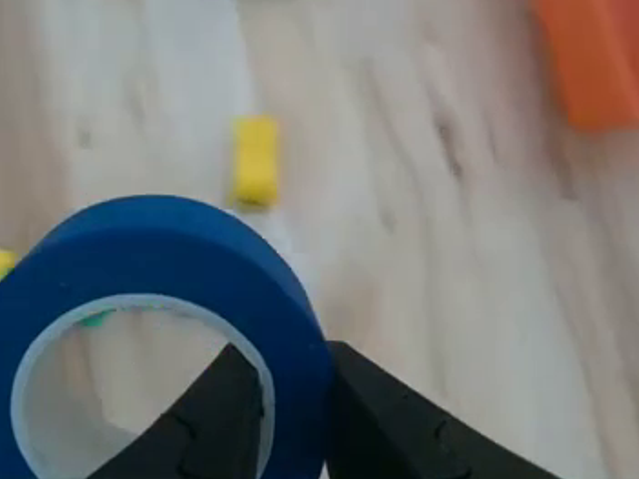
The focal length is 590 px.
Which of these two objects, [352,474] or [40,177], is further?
[40,177]

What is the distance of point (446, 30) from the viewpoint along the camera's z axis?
0.29 m

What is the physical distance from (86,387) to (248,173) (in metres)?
0.12

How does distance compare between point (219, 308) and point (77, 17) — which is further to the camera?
point (77, 17)

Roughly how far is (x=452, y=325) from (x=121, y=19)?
206 millimetres

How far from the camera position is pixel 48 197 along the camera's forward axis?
0.832ft

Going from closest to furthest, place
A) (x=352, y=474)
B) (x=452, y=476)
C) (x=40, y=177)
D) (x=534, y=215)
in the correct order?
(x=452, y=476) → (x=352, y=474) → (x=40, y=177) → (x=534, y=215)

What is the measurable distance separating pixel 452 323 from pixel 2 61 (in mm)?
238

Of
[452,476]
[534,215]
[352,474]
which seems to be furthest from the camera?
[534,215]

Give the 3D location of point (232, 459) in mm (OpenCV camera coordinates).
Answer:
(-9, 24, 62)

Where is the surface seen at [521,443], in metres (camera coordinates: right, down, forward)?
(0.086, 0.088, 0.266)

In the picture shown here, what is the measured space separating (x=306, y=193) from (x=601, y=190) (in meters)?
0.13

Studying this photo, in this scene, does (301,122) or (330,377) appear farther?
(301,122)

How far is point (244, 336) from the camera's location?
8.8 centimetres

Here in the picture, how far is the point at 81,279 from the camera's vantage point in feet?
0.27

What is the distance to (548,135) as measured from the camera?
288mm

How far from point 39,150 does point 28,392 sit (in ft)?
0.65

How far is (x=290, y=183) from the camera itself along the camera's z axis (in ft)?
0.88

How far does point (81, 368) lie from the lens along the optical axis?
0.804 ft

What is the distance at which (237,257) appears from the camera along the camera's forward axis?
3.35 inches

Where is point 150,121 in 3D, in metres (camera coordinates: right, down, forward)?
(-0.078, -0.054, 0.265)

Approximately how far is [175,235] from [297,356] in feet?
0.09

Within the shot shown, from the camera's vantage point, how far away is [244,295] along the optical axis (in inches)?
3.40
